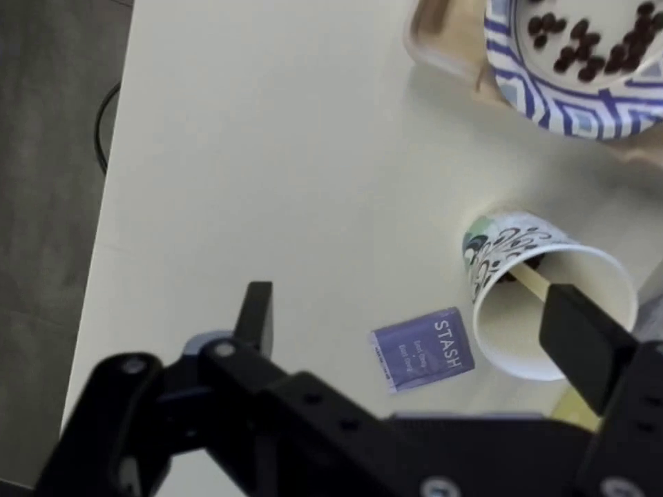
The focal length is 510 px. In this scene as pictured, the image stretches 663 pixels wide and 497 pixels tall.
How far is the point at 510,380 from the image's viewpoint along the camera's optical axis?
0.449 m

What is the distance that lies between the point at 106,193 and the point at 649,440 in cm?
40.1

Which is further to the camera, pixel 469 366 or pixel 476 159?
pixel 469 366

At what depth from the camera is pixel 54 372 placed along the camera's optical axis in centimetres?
167.2

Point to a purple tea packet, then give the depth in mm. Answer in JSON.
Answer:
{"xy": [421, 349], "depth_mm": 437}

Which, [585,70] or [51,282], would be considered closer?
[585,70]

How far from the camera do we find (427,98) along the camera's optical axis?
0.358m

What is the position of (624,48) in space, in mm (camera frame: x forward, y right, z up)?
(328, 184, 126)

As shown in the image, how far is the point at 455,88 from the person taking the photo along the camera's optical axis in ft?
1.162

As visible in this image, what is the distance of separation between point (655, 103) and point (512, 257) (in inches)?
5.34

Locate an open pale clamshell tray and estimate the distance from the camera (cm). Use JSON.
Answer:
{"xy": [441, 45], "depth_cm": 33.0}

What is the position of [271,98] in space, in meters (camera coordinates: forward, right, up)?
(0.363, -0.044, 0.108)

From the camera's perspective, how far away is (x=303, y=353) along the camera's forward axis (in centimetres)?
44.9

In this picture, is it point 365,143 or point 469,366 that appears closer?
point 365,143

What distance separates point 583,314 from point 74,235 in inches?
61.52

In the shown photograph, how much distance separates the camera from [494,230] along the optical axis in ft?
1.130

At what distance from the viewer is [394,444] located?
0.254 feet

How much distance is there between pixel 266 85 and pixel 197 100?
5.2 cm

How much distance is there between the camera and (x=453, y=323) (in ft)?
1.397
